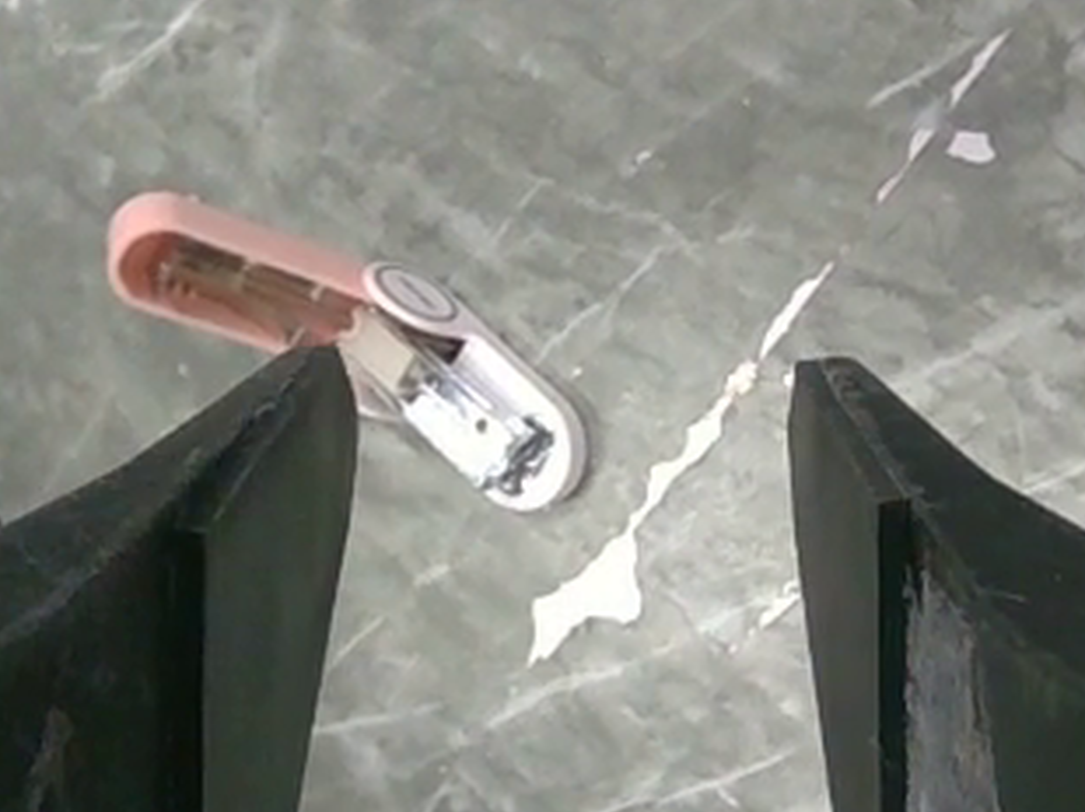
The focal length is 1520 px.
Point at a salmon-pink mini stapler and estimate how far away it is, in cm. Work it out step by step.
Location: (232, 278)
Opposite edges: (123, 207), (584, 457)
Apparent span = sqrt((584 - 123)**2 + (457 - 207)**2) = 524 px
True span ~ 11.2 cm
Distance = focal length * true span / apparent span = 1520 * 11.2 / 524 = 32.5 cm
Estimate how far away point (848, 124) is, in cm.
31.2
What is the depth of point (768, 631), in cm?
31.6
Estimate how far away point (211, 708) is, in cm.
10.0
